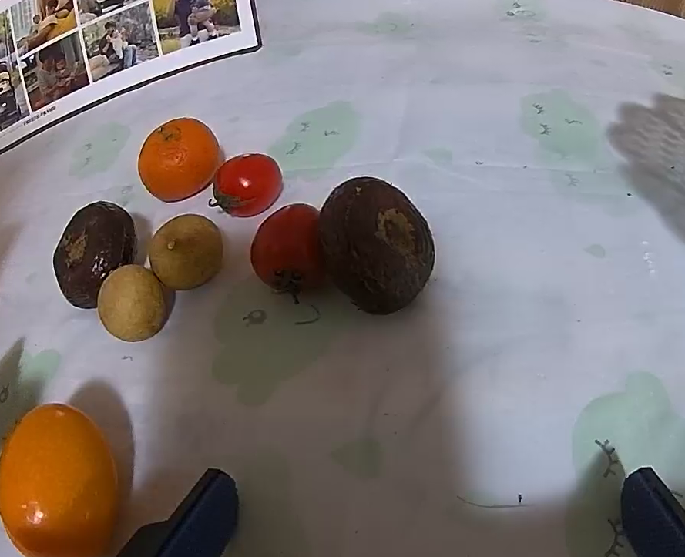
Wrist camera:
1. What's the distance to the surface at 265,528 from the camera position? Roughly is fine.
11cm
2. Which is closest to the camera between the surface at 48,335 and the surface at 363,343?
the surface at 363,343
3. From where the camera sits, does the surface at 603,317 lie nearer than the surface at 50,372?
yes
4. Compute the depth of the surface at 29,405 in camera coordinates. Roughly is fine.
14cm
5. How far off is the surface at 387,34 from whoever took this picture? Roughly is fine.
33cm
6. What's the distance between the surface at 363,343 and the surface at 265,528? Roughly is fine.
6cm
